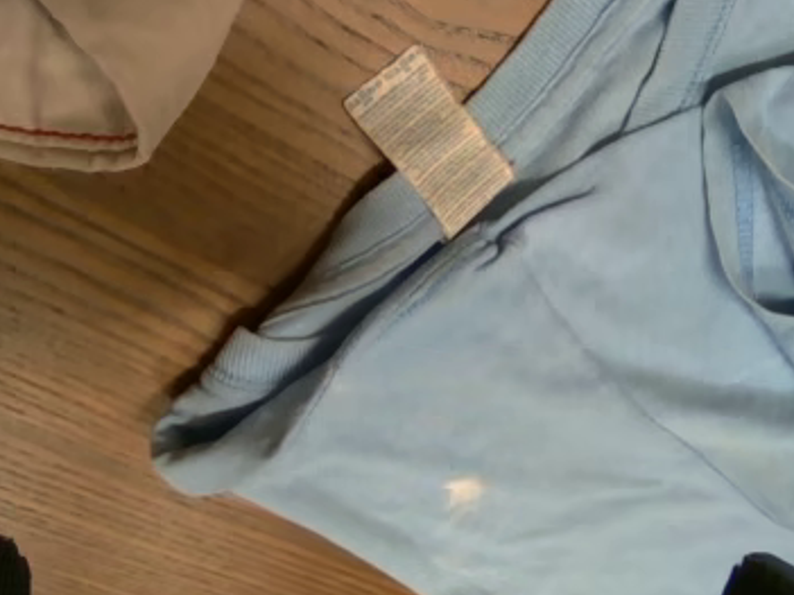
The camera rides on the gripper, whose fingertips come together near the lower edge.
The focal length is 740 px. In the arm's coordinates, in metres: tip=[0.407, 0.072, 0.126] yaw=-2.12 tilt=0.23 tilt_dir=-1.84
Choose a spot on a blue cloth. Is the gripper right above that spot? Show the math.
Blue cloth: pixel (743, 349)
Where the gripper would land: (279, 264)
Offset right in the image ≈ 0.158 m
Offset up in the image ≈ -0.037 m
Image right, in the arm's axes = (cos(yaw), sin(yaw)) = (cos(-2.12), sin(-2.12)) = (-0.522, -0.853)
Image up, in the arm's axes = (-sin(yaw), cos(yaw)) = (0.853, -0.522)
Move = offset right × image right + offset up × image up = 0.158 × (-0.522, -0.853) + (-0.037) × (0.853, -0.522) = (-0.114, -0.115) m
Target = tip + move = (0.407, 0.072) + (-0.114, -0.115) = (0.293, -0.043) m
Distance to move = √((-0.114)² + (-0.115)²) = 0.162 m
Lined up (within 0.02 m)? 0.162 ≥ 0.02, so no
